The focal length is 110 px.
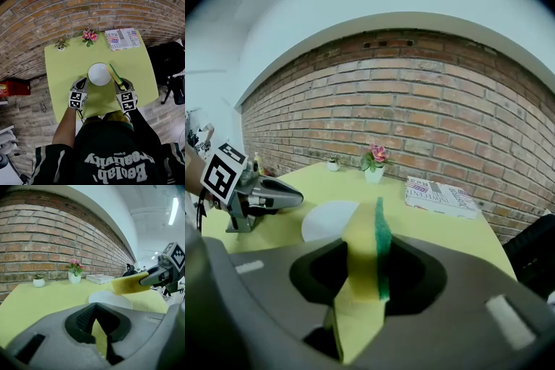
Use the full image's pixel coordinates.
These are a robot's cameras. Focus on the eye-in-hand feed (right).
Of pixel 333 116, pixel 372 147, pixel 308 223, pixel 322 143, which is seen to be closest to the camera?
pixel 308 223

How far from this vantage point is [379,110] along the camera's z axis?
0.399m

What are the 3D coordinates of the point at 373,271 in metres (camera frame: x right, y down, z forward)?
(0.002, 0.073, 0.078)

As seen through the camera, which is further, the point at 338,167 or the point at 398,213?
the point at 338,167

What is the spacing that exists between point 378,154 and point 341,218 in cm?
23.6

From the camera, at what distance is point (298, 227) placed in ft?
0.662

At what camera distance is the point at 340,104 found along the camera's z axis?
44.3 centimetres

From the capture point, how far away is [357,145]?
49.6cm

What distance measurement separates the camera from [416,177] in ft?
1.410

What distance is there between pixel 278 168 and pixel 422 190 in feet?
3.845

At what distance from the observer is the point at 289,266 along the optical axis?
4.2 cm

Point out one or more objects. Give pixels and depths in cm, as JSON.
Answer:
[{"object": "plate", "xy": [328, 219], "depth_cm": 23.2}, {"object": "sponge", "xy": [367, 246], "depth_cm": 7.9}]

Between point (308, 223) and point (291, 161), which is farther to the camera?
point (291, 161)

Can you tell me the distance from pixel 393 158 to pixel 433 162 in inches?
6.66

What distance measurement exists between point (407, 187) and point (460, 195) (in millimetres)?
206

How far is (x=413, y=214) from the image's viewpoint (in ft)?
0.924

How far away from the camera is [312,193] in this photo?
32.1cm

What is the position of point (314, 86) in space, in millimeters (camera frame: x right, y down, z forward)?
(-312, -548, 439)
